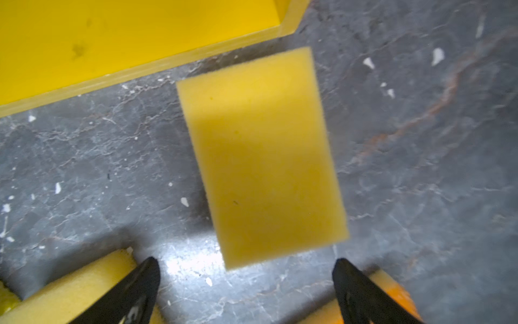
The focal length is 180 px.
* **claw tip to the thick yellow sponge near (x=254, y=137) distance (centimeters):** 6
